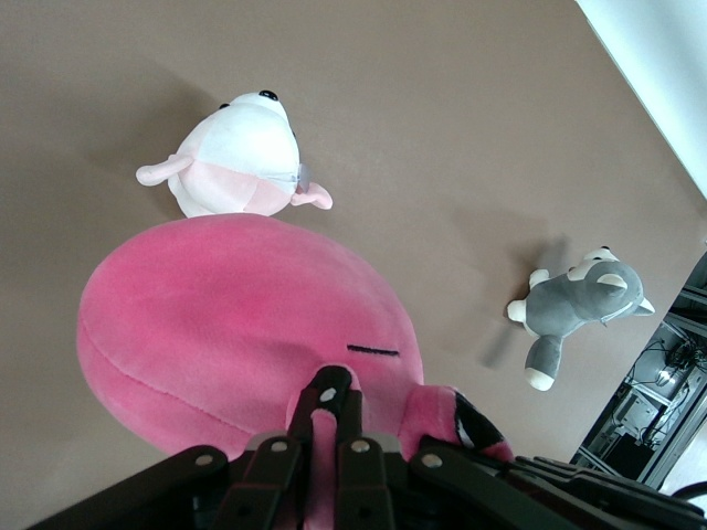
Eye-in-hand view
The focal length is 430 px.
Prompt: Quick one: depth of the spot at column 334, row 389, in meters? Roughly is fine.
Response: 0.14 m

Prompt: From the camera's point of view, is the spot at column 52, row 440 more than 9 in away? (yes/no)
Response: Yes

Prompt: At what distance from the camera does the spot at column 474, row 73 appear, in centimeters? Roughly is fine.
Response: 60 cm

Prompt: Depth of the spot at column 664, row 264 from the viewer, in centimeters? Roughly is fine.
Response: 99 cm

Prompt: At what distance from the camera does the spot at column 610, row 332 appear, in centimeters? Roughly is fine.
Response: 98 cm

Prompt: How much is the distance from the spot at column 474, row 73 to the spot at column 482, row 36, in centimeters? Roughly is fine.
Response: 5 cm

